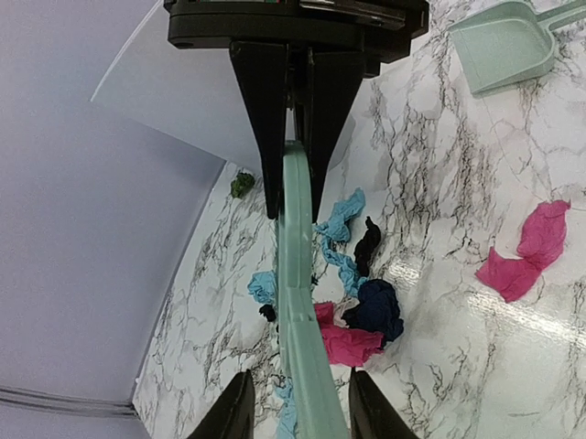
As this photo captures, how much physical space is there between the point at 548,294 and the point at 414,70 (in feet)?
1.077

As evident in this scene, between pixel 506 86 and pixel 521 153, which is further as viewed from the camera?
pixel 506 86

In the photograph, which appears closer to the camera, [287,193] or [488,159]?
[287,193]

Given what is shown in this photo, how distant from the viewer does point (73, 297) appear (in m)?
0.466

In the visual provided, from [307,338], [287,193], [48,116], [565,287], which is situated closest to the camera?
[307,338]

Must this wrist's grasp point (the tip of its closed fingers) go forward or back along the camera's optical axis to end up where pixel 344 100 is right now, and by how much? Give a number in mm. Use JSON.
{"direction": "forward", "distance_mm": 17}

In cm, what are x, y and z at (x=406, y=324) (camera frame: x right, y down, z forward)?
(10.5, 9.6, 27.7)

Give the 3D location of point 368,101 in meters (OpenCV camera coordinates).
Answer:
(0.099, -0.177, 0.408)

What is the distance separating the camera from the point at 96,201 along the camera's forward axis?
466 mm

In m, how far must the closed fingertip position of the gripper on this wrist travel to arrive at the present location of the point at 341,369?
0.236

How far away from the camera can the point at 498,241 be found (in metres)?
0.245

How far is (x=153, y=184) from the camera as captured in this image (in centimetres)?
53.3

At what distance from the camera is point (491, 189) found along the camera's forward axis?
26.4cm

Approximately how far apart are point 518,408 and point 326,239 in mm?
273

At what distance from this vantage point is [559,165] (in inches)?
8.73

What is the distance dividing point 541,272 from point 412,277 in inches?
5.03

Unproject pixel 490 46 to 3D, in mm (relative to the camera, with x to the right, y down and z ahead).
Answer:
(251, -235, 304)

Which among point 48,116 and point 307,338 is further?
point 48,116

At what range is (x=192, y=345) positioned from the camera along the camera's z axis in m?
0.470

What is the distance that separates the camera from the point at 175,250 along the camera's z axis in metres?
0.597

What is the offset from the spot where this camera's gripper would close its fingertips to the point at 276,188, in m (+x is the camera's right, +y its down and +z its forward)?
(-0.011, -0.069, 0.039)

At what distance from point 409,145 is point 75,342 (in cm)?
68.0

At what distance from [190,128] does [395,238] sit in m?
0.244

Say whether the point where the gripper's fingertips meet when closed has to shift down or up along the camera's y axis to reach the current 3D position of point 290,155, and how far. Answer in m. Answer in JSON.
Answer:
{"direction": "up", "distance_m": 0.081}

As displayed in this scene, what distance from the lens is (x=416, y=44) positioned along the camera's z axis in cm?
38.8

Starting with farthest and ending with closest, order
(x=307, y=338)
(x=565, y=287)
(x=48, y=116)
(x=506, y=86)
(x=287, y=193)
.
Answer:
(x=48, y=116), (x=506, y=86), (x=565, y=287), (x=287, y=193), (x=307, y=338)

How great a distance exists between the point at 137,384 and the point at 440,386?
60.5cm
